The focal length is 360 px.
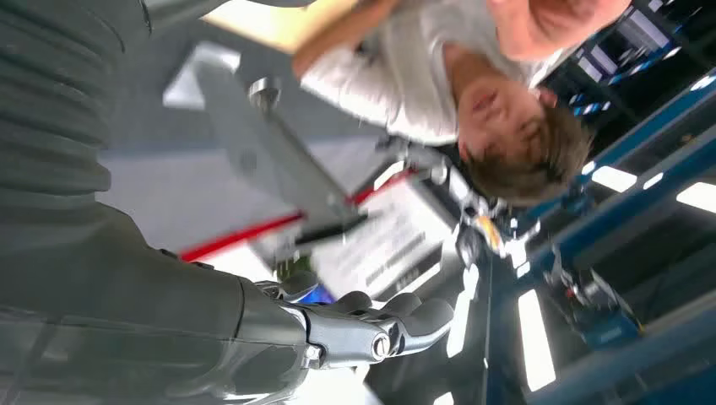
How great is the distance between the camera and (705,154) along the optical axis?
9.532 feet

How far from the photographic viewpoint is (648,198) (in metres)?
3.041

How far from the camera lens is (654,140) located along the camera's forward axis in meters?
3.416

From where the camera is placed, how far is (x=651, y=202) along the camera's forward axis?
3053 millimetres
